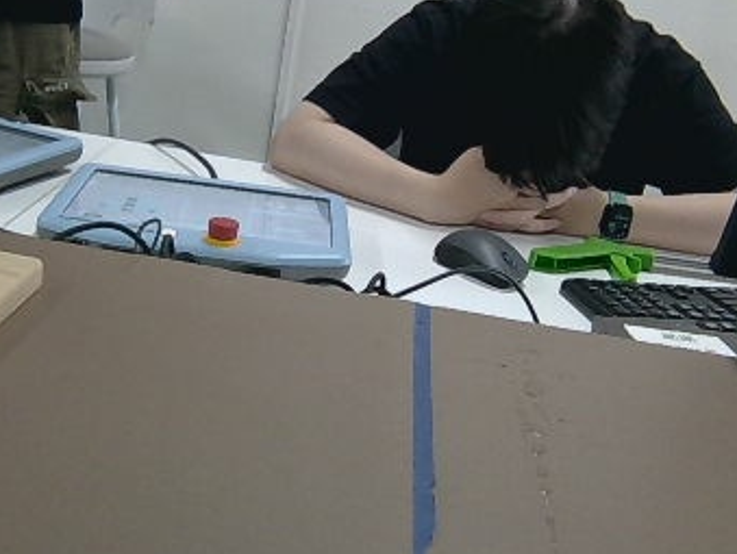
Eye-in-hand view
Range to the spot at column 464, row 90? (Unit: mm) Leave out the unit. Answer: 1220
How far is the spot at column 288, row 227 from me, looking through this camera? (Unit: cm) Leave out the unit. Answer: 101.5
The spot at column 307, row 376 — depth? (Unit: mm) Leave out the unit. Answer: 548
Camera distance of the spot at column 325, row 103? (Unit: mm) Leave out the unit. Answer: 1312
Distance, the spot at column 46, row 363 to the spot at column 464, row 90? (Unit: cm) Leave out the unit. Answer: 80.8
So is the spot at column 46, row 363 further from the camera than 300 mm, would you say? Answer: Yes.
